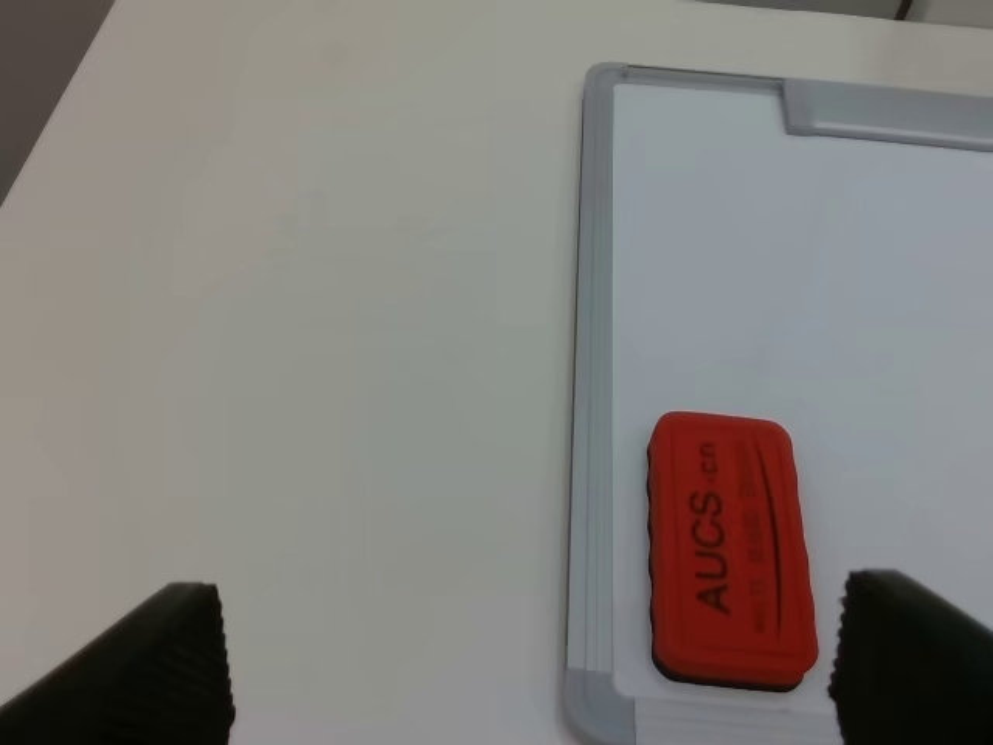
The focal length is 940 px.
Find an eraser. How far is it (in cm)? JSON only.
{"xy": [733, 598], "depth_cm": 32.3}
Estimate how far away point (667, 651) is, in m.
0.31
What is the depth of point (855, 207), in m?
0.48
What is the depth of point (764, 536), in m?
0.34
